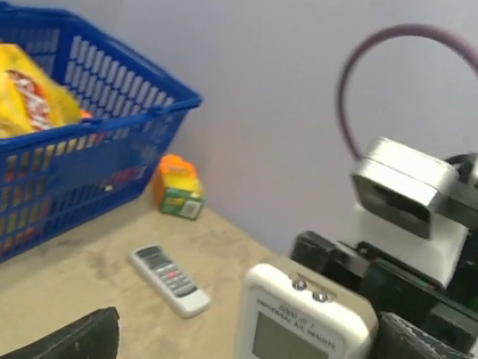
Q1. how long the white remote located at (162, 271) in real life
A1. 14 cm

Q2. Give the depth of the white remote located at (162, 271) relative to the camera.
A2. 65 cm

